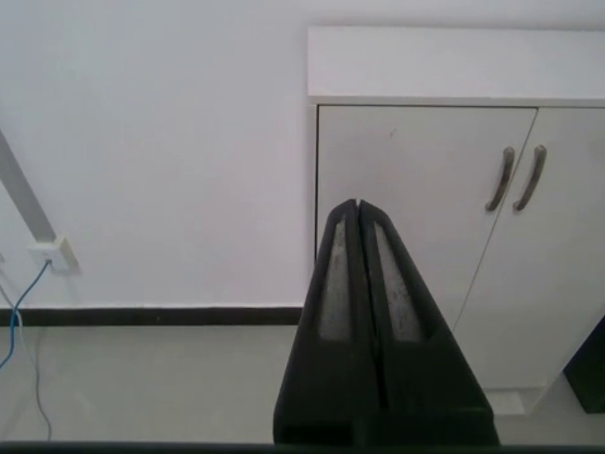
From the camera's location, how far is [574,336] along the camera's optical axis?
1.969 ft

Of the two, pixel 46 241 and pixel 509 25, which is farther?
pixel 46 241

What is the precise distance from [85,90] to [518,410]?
0.94 metres

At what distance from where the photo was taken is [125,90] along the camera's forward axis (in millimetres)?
599

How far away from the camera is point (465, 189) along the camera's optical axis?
42.4 centimetres

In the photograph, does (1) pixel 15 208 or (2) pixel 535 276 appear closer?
(2) pixel 535 276

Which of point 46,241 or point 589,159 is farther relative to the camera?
point 46,241

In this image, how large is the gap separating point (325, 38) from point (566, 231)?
0.36 m

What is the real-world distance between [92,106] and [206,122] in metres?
0.16

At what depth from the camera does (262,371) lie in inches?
33.99

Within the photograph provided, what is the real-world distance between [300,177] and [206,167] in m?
0.15

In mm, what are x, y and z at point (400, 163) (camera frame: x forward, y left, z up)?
(400, -96, 62)

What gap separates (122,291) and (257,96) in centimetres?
52.7

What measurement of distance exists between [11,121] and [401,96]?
58.5 centimetres

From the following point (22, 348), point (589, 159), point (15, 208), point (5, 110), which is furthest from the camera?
point (22, 348)

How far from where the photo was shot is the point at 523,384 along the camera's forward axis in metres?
0.71

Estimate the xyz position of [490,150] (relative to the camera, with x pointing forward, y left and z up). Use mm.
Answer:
(394, -184, 74)

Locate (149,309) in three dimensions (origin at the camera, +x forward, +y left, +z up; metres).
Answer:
(0.905, 0.329, -0.178)

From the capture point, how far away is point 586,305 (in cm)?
55.3

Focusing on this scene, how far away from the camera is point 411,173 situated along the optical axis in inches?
16.09

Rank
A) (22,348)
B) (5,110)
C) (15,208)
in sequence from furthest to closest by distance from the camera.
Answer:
(22,348), (15,208), (5,110)

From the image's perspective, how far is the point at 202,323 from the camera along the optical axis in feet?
3.07

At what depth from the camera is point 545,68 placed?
1.351ft
